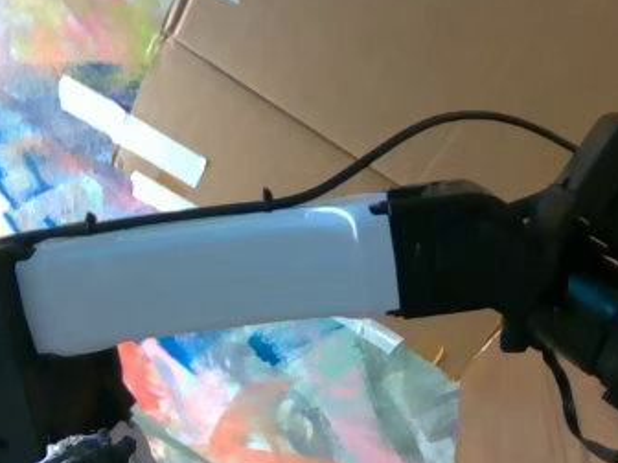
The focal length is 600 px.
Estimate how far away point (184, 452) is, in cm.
110.6
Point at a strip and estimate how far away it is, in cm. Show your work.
Location: (85, 103)
Edges: (59, 88), (202, 176)
Apparent size = √((202 − 59)² + (176 − 88)²) = 168 px
Physical size ≈ 23.7 cm
Distance from the camera = focal length × physical size ÷ apparent size = 600 × 23.7 ÷ 168 = 84.6 cm
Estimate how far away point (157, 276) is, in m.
0.27
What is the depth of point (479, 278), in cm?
27.6
